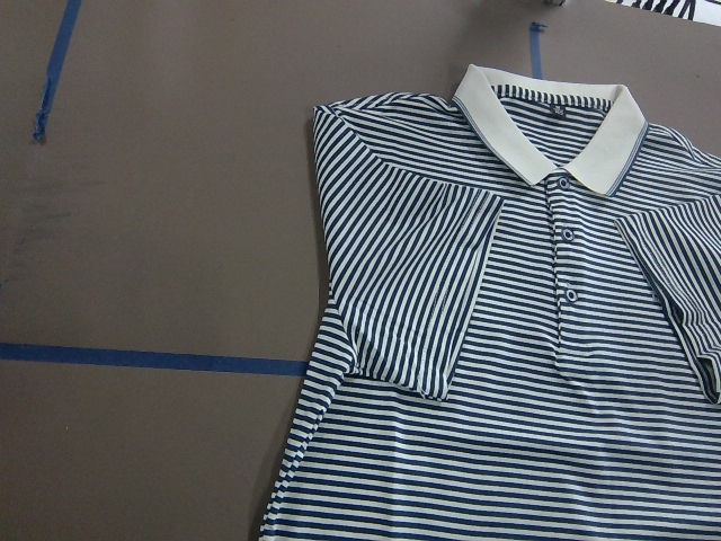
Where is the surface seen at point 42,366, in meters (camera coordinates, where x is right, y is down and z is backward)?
(-0.194, 0.057, -0.317)

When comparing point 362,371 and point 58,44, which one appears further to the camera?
point 58,44

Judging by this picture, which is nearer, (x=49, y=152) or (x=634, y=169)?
(x=49, y=152)

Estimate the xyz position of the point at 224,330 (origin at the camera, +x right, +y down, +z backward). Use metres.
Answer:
(-0.090, 0.038, -0.348)

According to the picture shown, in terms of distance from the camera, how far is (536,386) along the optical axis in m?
0.375

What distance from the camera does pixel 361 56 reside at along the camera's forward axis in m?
0.453

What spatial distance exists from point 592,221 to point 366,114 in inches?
8.15

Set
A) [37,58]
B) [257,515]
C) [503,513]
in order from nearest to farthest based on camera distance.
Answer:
1. [257,515]
2. [503,513]
3. [37,58]

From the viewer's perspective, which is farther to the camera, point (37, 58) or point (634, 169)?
point (634, 169)

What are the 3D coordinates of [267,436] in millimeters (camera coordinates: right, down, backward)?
(-59, 103, -330)

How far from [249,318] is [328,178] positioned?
0.405ft

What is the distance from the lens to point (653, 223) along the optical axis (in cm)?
44.8

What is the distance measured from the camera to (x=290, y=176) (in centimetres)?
39.8

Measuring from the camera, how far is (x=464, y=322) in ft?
1.247

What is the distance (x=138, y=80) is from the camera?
1.308 feet

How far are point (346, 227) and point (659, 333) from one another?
0.259 meters

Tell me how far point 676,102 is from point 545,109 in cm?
15.4

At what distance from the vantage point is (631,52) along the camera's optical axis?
525mm

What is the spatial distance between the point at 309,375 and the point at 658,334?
0.904ft

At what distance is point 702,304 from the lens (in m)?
0.427

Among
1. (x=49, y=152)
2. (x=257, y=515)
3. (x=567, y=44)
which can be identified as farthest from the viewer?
(x=567, y=44)

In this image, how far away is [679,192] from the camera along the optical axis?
1.544 feet

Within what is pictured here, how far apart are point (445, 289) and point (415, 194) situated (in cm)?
7.9
